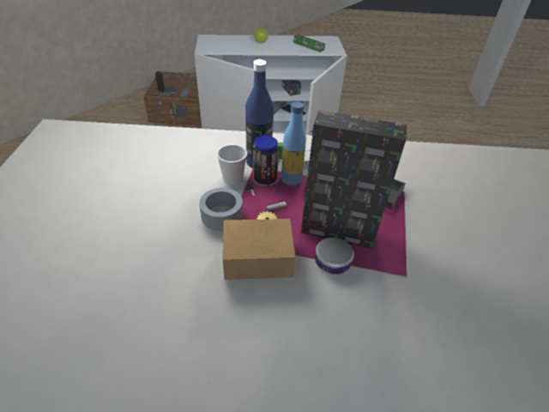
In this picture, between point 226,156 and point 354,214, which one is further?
point 226,156

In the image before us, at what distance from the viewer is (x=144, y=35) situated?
3073mm

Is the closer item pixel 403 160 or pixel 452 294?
pixel 452 294

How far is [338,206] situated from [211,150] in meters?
0.497

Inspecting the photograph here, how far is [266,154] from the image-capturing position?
40.15 inches

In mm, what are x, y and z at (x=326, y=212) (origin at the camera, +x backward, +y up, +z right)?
(-910, -15, 118)

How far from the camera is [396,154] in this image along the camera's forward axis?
76.3cm

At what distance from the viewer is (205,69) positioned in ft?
7.123

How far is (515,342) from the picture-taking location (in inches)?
31.13

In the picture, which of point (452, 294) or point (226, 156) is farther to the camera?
point (226, 156)

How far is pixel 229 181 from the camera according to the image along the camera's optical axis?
109.1 centimetres

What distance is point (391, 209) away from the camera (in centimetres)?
104.9

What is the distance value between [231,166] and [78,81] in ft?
7.725

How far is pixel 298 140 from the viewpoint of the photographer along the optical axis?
1010 mm

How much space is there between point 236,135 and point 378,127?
0.612m

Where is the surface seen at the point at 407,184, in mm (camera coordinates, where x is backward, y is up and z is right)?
(-1130, 59, 374)

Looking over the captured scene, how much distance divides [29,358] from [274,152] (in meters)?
0.680
